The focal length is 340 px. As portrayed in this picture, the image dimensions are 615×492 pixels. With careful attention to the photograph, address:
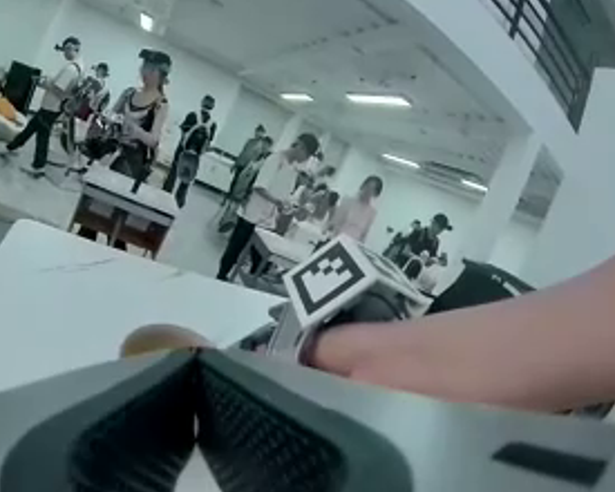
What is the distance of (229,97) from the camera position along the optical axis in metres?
4.636

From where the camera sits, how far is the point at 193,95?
14.561 feet

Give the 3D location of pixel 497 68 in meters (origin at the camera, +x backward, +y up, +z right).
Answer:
(-2.593, 1.376, 1.675)

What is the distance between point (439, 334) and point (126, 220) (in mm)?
2288

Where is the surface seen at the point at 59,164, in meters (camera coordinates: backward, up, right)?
(-3.435, 0.989, -3.143)

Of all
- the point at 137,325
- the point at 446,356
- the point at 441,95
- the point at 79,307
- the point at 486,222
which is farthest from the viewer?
the point at 441,95

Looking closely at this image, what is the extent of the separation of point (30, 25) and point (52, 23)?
1.218 feet

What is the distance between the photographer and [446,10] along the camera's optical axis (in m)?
2.146

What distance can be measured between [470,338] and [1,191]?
11.150ft

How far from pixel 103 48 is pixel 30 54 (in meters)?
1.206

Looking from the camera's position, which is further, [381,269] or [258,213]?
[258,213]

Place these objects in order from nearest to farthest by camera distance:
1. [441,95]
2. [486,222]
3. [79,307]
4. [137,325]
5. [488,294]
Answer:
[79,307] < [137,325] < [488,294] < [486,222] < [441,95]

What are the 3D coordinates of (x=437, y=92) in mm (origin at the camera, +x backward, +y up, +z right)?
(-3983, 1787, 1675)

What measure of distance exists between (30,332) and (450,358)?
0.373m

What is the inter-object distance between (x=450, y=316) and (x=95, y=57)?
17.909 feet

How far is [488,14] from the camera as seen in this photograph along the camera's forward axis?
2.324 m

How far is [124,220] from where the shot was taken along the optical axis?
2.059 metres

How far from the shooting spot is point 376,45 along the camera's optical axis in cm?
300.8

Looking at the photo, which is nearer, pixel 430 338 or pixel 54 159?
pixel 430 338

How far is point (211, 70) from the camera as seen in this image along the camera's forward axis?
4.368 metres

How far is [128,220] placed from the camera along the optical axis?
2.098m

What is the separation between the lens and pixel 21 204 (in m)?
2.180

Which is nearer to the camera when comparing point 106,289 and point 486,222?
point 106,289
